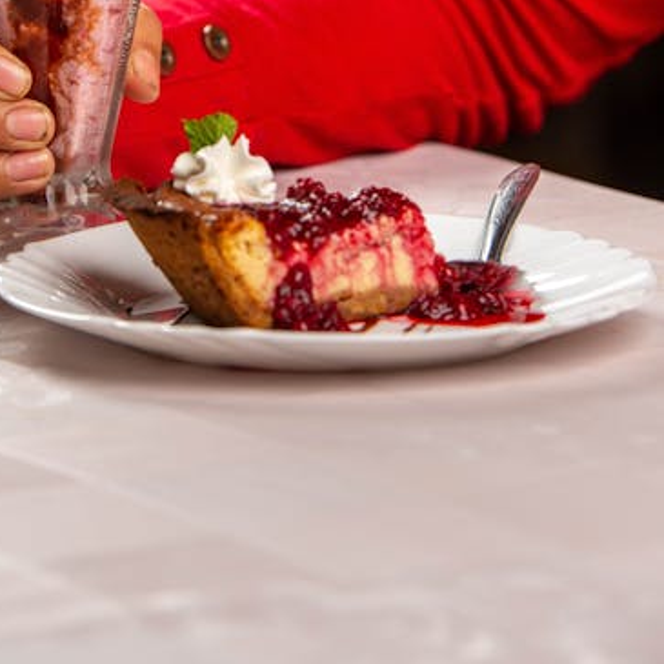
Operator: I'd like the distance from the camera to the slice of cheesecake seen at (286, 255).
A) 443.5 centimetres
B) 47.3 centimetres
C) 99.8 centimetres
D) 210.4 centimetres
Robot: C
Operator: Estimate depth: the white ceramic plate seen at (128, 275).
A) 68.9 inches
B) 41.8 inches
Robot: B
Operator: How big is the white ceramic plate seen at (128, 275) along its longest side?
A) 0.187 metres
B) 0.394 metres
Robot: A
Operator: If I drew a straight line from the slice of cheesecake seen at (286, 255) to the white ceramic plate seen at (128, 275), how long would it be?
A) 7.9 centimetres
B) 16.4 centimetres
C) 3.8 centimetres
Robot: A
